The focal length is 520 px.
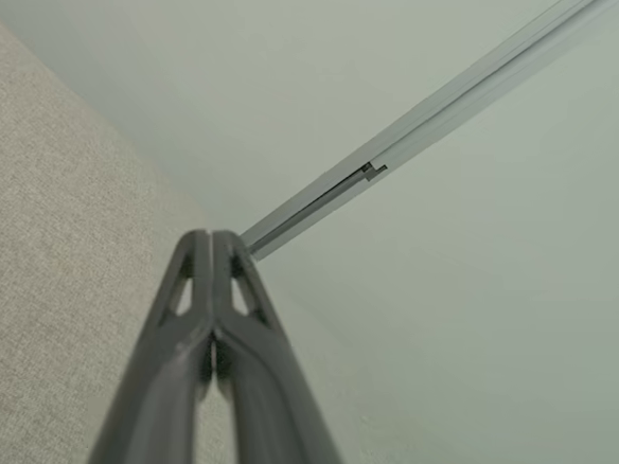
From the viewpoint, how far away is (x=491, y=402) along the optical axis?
1.09m

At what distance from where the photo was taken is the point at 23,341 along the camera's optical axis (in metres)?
0.20

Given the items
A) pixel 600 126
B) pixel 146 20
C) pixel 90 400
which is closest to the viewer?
pixel 90 400

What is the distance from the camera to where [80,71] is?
0.61 metres

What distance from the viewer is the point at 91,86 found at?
0.63 metres

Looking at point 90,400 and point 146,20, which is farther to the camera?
point 146,20

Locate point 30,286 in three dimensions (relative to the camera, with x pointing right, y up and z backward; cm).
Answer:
(-12.7, -2.6, -22.3)

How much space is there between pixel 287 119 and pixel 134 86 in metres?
0.21

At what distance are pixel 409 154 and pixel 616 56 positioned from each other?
0.28m

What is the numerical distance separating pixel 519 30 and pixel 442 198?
25.6cm

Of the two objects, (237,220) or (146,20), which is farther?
(237,220)

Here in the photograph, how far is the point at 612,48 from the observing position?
0.70 m

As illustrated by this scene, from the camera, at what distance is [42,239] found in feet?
0.81

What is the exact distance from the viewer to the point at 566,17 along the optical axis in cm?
67.0

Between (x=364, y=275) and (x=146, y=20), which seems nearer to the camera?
(x=146, y=20)

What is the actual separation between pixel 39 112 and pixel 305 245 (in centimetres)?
56.1

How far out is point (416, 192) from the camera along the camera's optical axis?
0.81 meters

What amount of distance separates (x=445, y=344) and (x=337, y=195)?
0.38 meters

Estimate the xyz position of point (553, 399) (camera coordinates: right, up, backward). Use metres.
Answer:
(0.448, -0.310, -1.092)

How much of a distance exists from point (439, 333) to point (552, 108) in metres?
0.42

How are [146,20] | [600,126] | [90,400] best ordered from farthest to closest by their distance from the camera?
[600,126]
[146,20]
[90,400]

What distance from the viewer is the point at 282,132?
2.330ft

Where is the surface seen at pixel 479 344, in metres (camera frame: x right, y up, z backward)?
(0.290, -0.195, -0.998)
